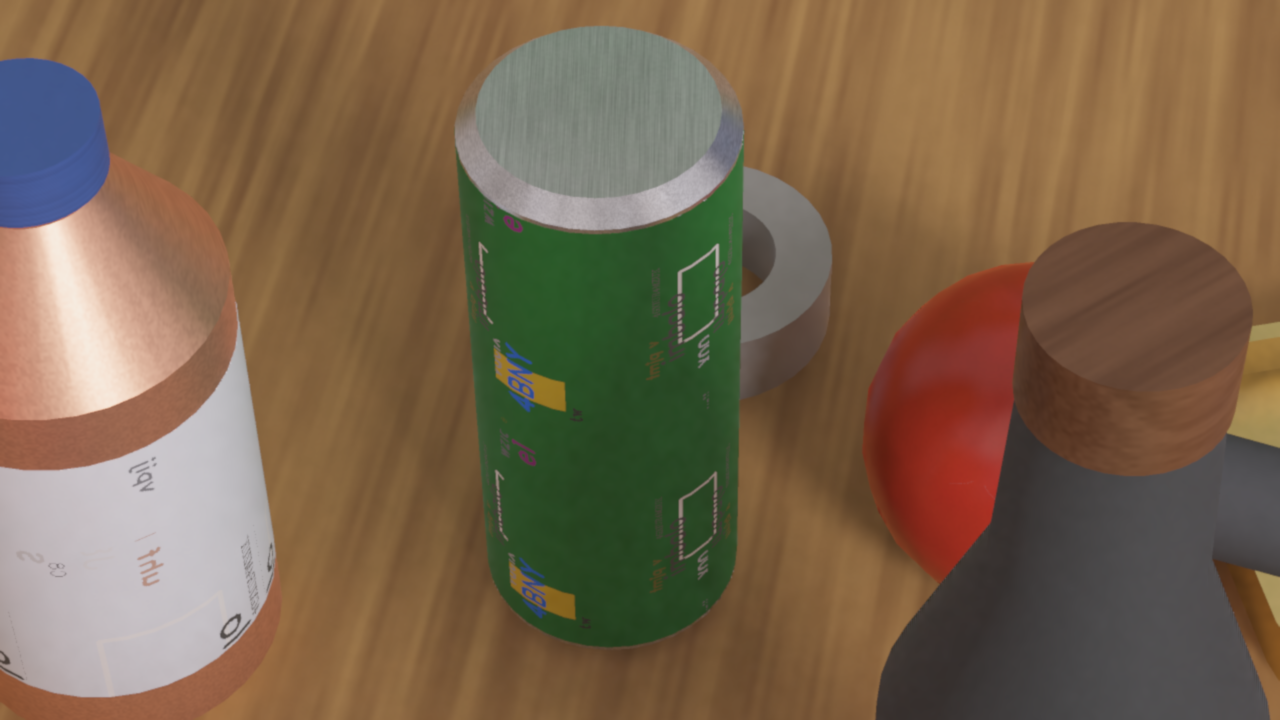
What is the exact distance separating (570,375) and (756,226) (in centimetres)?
13.7

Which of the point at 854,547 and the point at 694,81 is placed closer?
the point at 694,81

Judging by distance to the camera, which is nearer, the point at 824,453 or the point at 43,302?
the point at 43,302

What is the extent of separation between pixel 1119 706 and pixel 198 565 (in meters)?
0.232

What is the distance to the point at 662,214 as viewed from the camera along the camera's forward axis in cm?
56.6

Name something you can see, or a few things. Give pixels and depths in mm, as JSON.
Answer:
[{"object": "can", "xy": [605, 329], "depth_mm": 585}]

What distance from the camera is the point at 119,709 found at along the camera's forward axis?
2.111ft

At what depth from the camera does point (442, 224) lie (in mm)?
746

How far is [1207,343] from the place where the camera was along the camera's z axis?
0.410 metres

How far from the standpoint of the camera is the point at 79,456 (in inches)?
22.99

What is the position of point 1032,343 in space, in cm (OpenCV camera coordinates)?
(5.1, -0.2, 41.3)

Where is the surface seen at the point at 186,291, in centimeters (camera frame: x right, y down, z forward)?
(-8.4, -1.3, 58.6)

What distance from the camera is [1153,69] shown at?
77.8 centimetres

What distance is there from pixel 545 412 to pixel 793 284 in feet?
0.381

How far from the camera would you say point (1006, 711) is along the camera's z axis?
1.495 ft

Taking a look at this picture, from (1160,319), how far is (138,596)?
0.880 ft

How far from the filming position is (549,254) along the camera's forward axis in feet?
1.875

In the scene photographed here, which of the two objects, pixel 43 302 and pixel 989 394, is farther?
pixel 989 394
